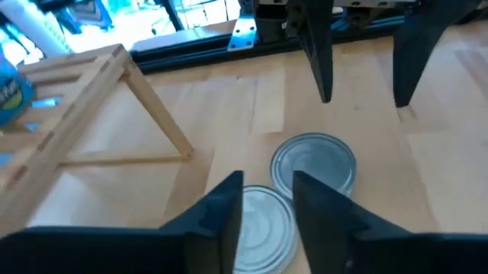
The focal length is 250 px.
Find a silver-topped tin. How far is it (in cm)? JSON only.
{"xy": [314, 153], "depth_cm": 25.7}
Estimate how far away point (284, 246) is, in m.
0.211
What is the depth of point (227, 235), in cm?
7.0
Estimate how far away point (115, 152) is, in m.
0.388
